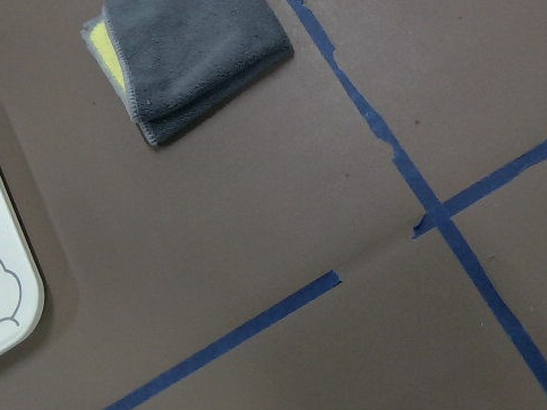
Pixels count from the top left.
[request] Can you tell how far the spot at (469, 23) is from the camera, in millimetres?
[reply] 333 mm.
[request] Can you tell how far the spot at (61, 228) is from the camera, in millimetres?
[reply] 388 mm.
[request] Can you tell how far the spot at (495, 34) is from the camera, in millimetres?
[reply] 327 mm.
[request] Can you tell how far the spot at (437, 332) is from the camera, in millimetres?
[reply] 302 mm.
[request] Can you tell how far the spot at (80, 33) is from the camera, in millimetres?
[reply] 419 mm.
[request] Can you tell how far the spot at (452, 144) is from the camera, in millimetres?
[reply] 321 mm.
